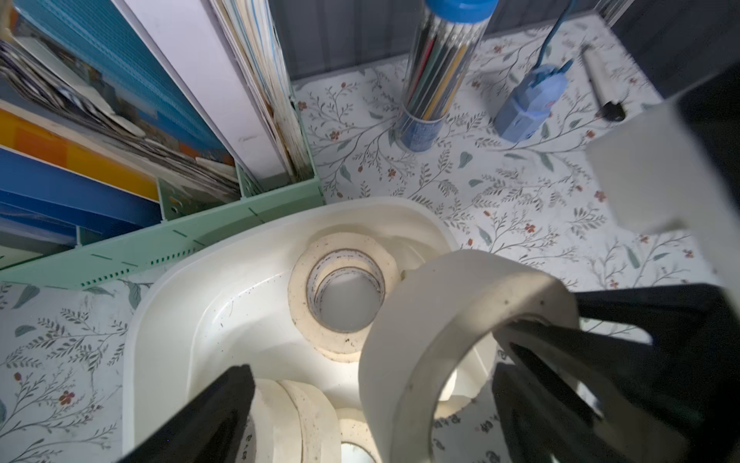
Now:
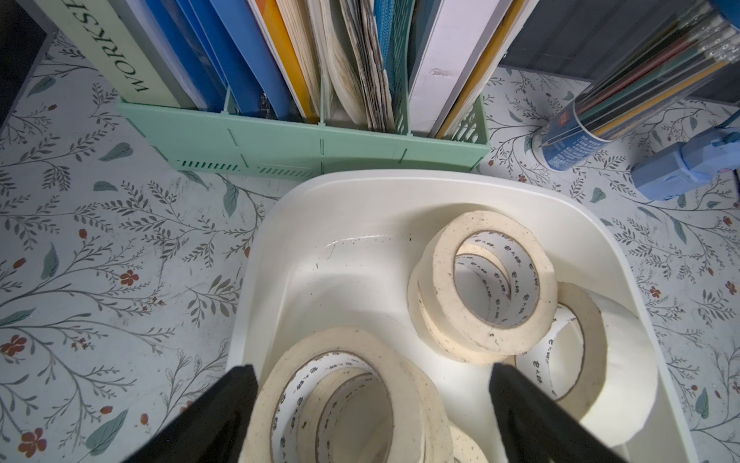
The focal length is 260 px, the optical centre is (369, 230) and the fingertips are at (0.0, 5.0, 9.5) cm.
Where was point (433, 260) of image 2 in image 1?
[289, 296]
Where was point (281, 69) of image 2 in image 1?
[117, 188]
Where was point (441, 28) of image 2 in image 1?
[215, 115]
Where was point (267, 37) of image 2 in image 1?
[85, 177]
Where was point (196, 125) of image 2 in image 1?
[64, 262]
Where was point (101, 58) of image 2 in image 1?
out of view
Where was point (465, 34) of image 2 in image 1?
[237, 112]
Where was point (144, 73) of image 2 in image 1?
out of view
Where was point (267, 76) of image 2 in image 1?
[107, 202]
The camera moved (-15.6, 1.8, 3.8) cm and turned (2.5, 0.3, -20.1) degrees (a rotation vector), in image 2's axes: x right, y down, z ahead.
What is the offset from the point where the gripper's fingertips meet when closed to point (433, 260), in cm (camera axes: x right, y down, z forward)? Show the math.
Match in image 1: (289, 296)
Lens distortion: small
Corrected for the turn = (289, 296) rotated by (-2.5, -0.3, 20.1) degrees = (267, 276)
Disparity in x = 267 - 433 = -166 px
Pixels from centre = 267 - 369 = -102 px
Depth = (focal length * move right - pixels from centre * move ahead) / disparity = (260 * (-15.6) - (-102) * 3.8) / (-166) = (-4056 - (-387.6)) / (-166) = -3668.4 / (-166) = 22.1 cm
Right of the camera: about 5.5 cm
Down from the camera: about 2.3 cm
From the fingertips = (right, down, depth) - fingertips = (5.5, 2.3, 22.1) - (0.0, 5.0, 9.5) = (5.5, -2.7, 12.6) cm
Would the fingertips close on that exact spot? no
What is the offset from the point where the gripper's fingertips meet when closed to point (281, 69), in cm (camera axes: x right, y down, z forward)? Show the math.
Match in image 1: (117, 188)
Lens distortion: small
Corrected for the turn = (117, 188) rotated by (-2.5, -0.3, 20.1) degrees = (145, 116)
Disparity in x = 145 - 281 = -136 px
Pixels from centre = 145 - 369 = -224 px
Depth = (focal length * move right - pixels from centre * move ahead) / disparity = (260 * (-15.6) - (-224) * 3.8) / (-136) = (-4056 - (-851.2)) / (-136) = -3204.8 / (-136) = 23.6 cm
Right of the camera: about -8.0 cm
Down from the camera: about -13.8 cm
From the fingertips = (right, down, depth) - fingertips = (-8.0, -13.8, 23.6) - (0.0, 5.0, 9.5) = (-8.0, -18.8, 14.1) cm
Would the fingertips close on that exact spot? no
